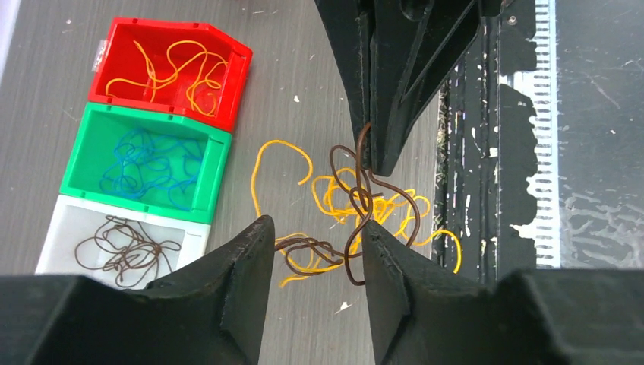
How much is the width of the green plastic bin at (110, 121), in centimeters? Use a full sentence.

To fit around the green plastic bin at (110, 121), the fingers should spread 12.0 cm.

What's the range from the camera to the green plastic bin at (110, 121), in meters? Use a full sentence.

The z-distance from the camera to the green plastic bin at (110, 121) is 0.440 m.

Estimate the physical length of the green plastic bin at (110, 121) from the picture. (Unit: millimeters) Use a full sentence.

The physical length of the green plastic bin at (110, 121) comes to roughly 186 mm.

